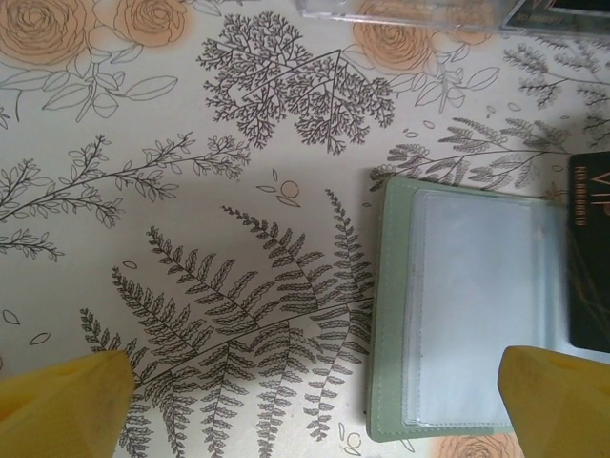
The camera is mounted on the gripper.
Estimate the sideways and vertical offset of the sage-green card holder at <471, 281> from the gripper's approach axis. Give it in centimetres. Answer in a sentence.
The in-plane displacement from the gripper axis to the sage-green card holder at <471, 281> amounts to 7.1 cm to the right and 2.2 cm down.
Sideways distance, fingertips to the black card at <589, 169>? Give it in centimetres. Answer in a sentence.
It comes to 12.2 cm to the right.
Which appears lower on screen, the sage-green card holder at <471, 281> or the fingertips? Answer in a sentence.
In the shot, the fingertips appear lower than the sage-green card holder at <471, 281>.
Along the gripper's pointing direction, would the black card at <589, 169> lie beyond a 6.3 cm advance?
Yes.
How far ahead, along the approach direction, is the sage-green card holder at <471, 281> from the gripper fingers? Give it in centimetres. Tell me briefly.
The sage-green card holder at <471, 281>: 7.0 cm.
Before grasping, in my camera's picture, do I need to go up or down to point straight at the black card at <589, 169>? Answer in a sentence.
Shift up, then it points at the black card at <589, 169>.
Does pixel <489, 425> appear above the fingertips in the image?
No.
